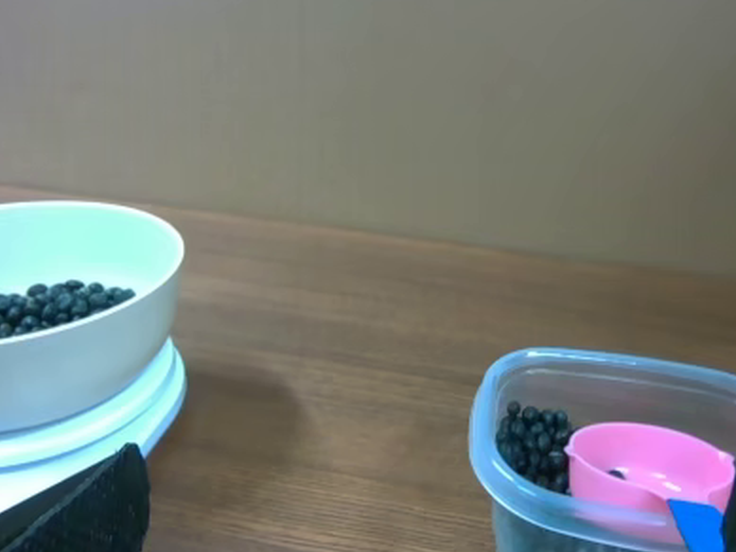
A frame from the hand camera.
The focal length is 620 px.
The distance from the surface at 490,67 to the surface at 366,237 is 0.208 meters.
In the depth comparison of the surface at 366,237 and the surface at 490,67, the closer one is the surface at 490,67.
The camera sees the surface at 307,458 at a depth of 0.358 meters.
